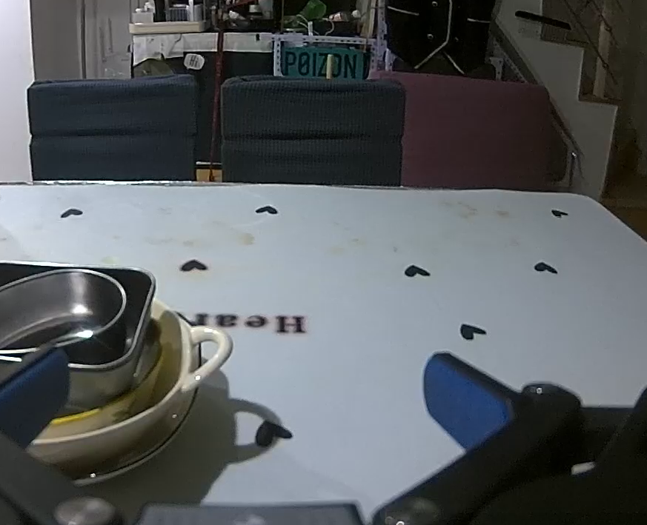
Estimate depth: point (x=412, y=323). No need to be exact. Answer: It's roughly 51 centimeters from the lens.
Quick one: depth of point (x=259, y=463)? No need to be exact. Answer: That's 35 centimeters.
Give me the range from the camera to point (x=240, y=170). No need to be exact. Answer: 113 centimeters, roughly.
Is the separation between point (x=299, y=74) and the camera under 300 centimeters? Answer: Yes.
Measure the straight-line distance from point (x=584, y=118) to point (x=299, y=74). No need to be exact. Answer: My estimate is 131 centimeters.
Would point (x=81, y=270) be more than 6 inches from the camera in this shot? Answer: Yes.
